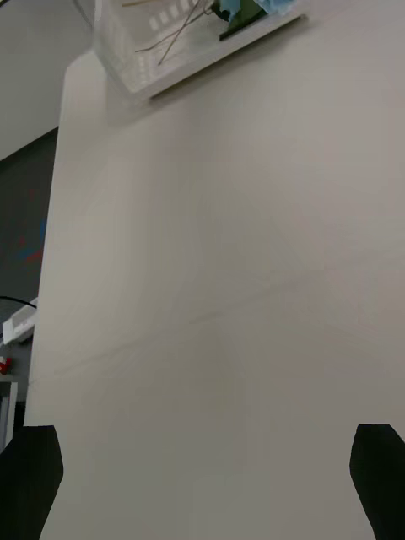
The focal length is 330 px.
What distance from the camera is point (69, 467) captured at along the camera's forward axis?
1.092 feet

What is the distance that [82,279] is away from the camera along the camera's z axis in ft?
1.501

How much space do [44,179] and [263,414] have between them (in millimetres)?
2398

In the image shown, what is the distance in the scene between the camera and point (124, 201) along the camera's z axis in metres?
0.502

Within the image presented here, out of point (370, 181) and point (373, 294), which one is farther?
point (370, 181)

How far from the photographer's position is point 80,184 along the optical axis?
1.894 ft

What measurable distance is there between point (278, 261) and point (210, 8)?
0.635 m

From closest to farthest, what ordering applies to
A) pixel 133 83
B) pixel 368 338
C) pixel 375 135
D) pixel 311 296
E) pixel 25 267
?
pixel 368 338 < pixel 311 296 < pixel 375 135 < pixel 133 83 < pixel 25 267

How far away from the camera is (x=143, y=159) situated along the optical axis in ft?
1.749

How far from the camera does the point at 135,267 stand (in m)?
0.427

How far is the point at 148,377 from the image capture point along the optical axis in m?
0.344

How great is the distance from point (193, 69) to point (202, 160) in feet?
0.658

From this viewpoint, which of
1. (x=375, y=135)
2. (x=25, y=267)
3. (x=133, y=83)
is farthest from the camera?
(x=25, y=267)

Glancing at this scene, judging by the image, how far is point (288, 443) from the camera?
26.5 centimetres

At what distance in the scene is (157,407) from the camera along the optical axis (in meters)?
0.325

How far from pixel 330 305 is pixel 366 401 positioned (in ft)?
0.277

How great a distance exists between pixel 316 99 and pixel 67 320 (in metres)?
0.440

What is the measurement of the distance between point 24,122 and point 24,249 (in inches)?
42.91

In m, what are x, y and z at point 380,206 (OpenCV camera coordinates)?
(0.182, -0.065, 0.329)

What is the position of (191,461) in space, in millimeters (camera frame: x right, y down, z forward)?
(-6, 167, 288)

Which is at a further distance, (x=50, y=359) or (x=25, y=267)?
(x=25, y=267)

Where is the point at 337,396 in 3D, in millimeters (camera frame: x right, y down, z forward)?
(113, 101, 266)

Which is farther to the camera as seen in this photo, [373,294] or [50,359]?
[50,359]
